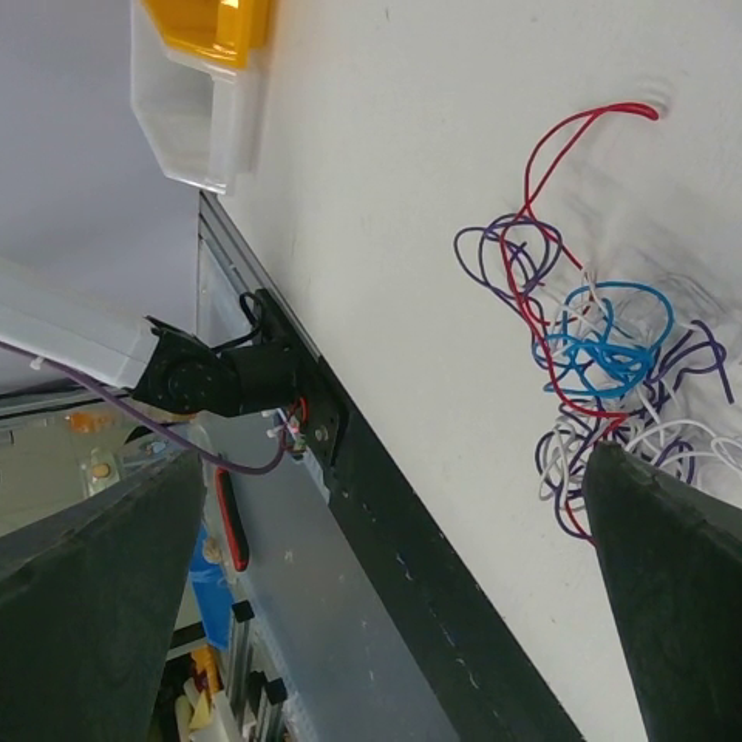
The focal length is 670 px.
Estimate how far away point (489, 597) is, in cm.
42.2
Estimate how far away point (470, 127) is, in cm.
36.0
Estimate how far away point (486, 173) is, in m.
0.357
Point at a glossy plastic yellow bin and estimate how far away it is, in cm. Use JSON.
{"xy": [214, 30], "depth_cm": 56.6}
